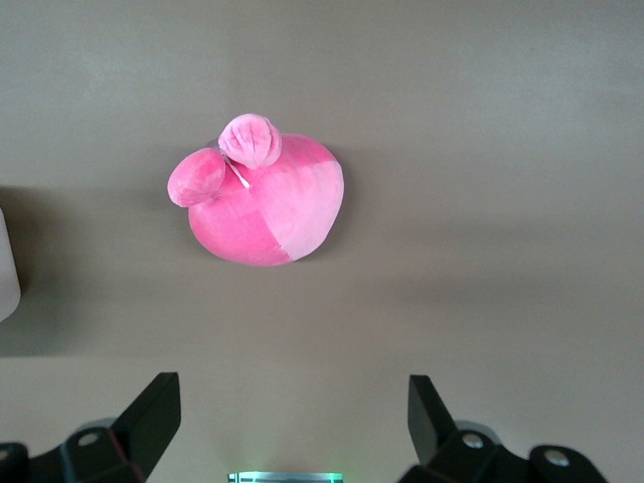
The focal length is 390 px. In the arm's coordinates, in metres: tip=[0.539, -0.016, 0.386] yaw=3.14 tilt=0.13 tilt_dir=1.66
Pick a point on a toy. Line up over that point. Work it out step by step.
Toy: pixel (260, 195)
Going straight down, the gripper lands at: (309, 236)
Error right in the image ≈ -0.046 m
Error up in the image ≈ 0.052 m
Image right, in the arm's axes = (cos(yaw), sin(yaw)) = (cos(3.14), sin(3.14)) = (-1.000, 0.002)
Image up, in the arm's axes = (-sin(yaw), cos(yaw)) = (-0.002, -1.000)
Move = error right × image right + error up × image up = -0.046 × (-1.000, 0.002) + 0.052 × (-0.002, -1.000) = (0.046, -0.052) m
Target = tip + move = (0.539, -0.016) + (0.046, -0.052) = (0.585, -0.068) m
Distance to move = √(0.046² + (-0.052)²) = 0.069 m
Lined up to begin with (within 0.02 m)? 0.069 ≥ 0.02, so no
